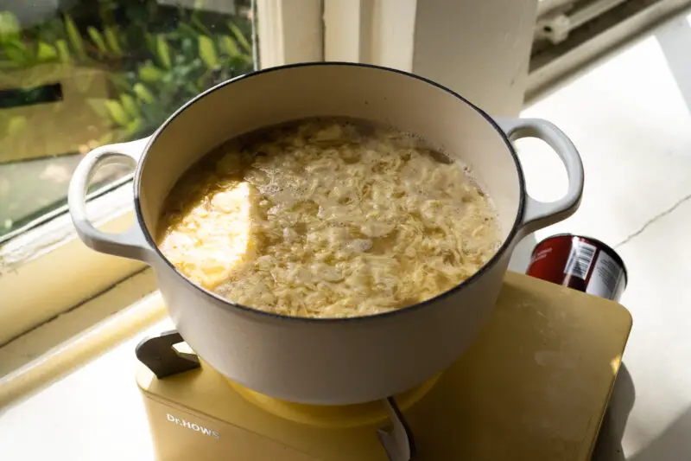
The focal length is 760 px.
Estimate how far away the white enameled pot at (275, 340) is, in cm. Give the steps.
Opposite edges: (68, 199), (582, 199)
Actual size ≈ 36.0 cm
Apparent size = 582 - 68 = 514 px
Depth = focal length × actual size / apparent size = 760 × 36.0 / 514 = 53.2 cm
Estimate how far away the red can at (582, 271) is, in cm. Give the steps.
Opposite edges: (531, 252), (627, 281)
Actual size ≈ 11.2 cm
Apparent size = √((627 - 531)² + (281 - 252)²) = 100 px
Depth = focal length × actual size / apparent size = 760 × 11.2 / 100 = 85.1 cm
